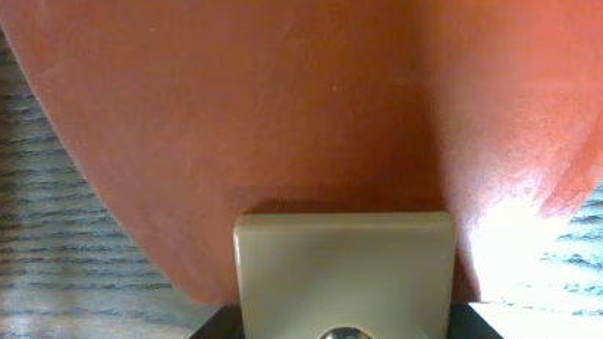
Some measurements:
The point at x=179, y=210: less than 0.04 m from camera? no
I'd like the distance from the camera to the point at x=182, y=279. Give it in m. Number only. 0.099
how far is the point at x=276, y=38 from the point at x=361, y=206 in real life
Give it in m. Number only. 0.033
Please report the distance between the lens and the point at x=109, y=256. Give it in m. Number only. 0.099
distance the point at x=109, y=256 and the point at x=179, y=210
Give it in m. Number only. 0.019
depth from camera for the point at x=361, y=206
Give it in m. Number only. 0.088
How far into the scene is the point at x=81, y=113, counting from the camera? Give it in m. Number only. 0.087
